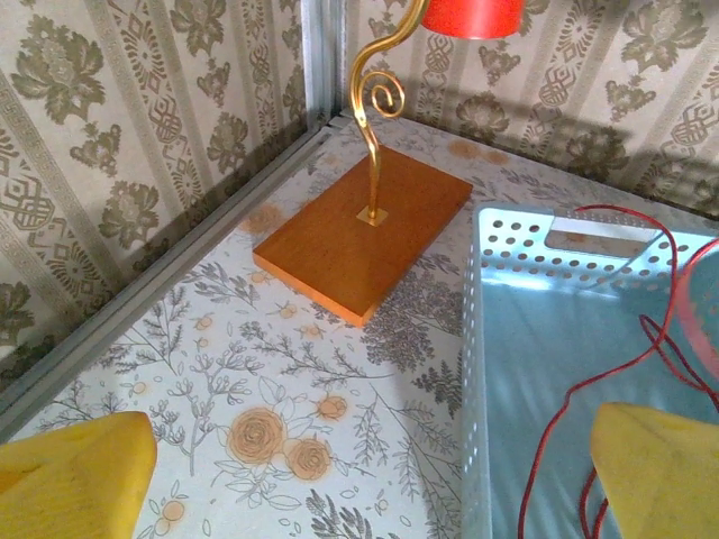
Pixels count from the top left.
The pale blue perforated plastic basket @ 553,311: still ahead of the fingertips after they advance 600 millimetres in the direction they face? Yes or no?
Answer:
No.
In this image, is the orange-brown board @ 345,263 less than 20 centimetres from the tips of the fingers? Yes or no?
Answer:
No.
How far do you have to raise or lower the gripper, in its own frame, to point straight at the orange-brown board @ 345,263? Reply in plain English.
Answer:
In the end effector's frame, the vertical correction needed to align with the orange-brown board @ 345,263 is 3.6 inches down.
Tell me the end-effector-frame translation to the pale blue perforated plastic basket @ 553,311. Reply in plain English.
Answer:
In the gripper's own frame, the offset from the fingertips to the pale blue perforated plastic basket @ 553,311 is 6.4 inches to the right, 5.0 inches down and 10.2 inches forward.
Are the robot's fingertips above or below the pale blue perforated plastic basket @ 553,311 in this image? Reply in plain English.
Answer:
In the image, the robot's fingertips are below the pale blue perforated plastic basket @ 553,311.
